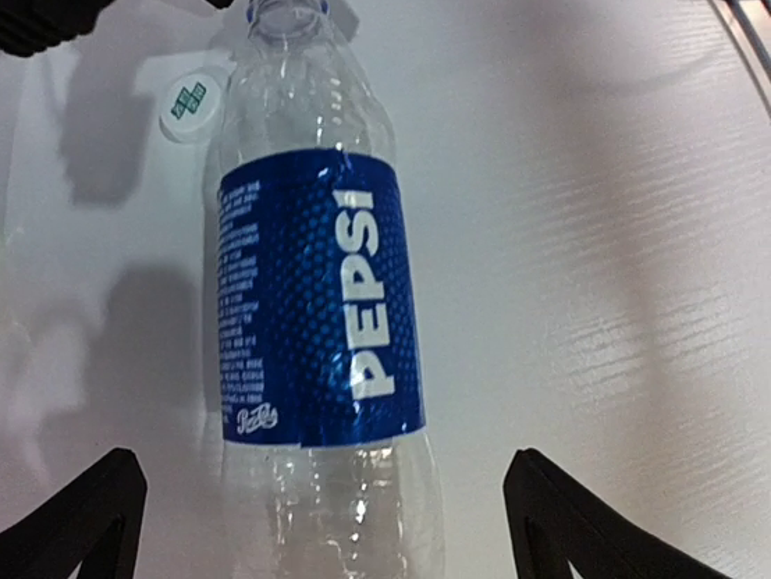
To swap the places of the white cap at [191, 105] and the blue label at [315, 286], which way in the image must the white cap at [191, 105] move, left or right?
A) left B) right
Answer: B) right
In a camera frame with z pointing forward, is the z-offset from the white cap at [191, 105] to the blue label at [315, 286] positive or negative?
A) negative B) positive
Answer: A) negative
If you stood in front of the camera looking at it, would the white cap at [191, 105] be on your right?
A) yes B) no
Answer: A) yes
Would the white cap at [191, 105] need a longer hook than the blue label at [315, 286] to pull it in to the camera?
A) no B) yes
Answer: B) yes
